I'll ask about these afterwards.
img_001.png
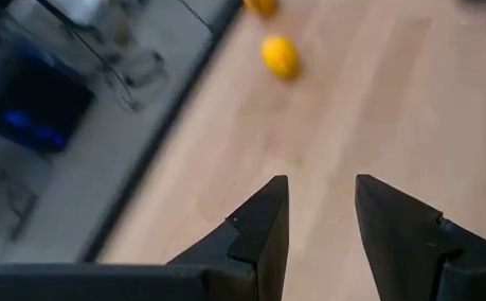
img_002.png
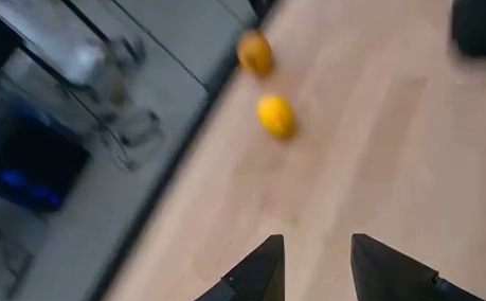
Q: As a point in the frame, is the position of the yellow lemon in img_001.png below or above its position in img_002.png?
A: above
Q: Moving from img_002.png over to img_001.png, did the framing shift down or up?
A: down
